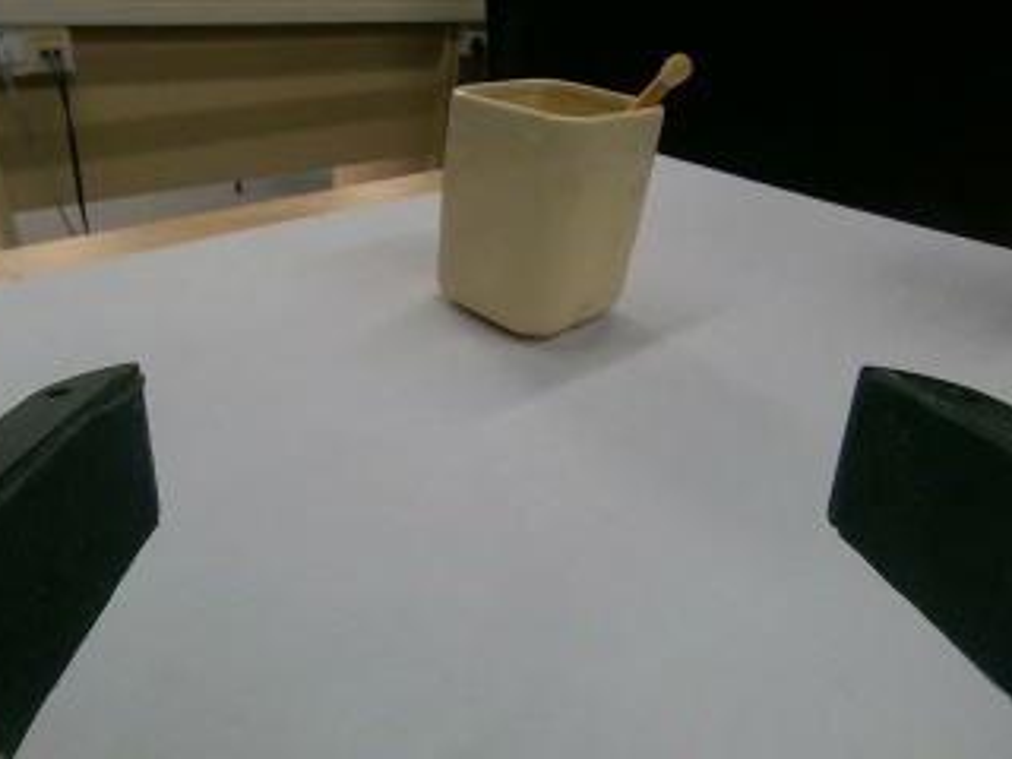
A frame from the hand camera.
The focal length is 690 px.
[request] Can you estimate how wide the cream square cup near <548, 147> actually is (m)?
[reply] Approximately 0.099 meters.
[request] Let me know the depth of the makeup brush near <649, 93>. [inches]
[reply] Approximately 13.0 inches.
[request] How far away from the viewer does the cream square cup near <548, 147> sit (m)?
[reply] Approximately 0.298 meters.
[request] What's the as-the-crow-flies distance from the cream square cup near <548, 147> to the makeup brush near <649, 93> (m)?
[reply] Approximately 0.074 meters.
